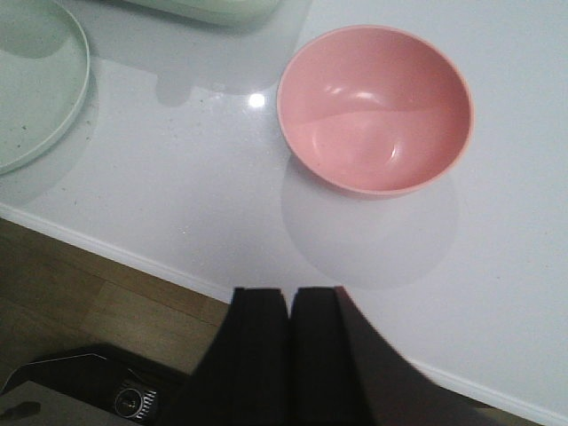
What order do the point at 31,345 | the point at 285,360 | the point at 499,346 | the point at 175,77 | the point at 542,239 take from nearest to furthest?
the point at 285,360 < the point at 499,346 < the point at 542,239 < the point at 175,77 < the point at 31,345

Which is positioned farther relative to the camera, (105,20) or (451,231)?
(105,20)

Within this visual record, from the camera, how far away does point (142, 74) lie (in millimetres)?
374

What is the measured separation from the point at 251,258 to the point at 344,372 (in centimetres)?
24.3

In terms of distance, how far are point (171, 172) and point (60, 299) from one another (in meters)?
0.903

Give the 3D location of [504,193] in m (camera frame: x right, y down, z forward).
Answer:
(0.173, -0.007, 0.342)

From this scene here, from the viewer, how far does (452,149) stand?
29.7 cm

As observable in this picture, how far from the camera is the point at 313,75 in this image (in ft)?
1.081

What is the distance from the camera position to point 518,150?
0.356m

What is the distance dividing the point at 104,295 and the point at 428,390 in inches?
44.47

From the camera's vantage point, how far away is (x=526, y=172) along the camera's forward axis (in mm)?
349

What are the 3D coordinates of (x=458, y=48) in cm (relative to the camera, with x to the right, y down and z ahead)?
(15.8, -13.7, 39.3)

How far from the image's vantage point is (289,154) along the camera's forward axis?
13.85 inches

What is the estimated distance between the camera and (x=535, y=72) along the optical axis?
0.385 meters

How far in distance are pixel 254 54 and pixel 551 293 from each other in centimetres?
30.0

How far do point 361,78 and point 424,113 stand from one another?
56 millimetres

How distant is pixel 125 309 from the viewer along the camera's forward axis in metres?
1.073

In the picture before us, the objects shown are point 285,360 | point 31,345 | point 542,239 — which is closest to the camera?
point 285,360

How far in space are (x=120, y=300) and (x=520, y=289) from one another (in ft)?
3.174

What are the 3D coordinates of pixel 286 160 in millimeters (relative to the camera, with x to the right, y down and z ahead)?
(4, -34, 350)

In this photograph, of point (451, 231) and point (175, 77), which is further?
point (175, 77)

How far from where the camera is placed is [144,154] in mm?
347
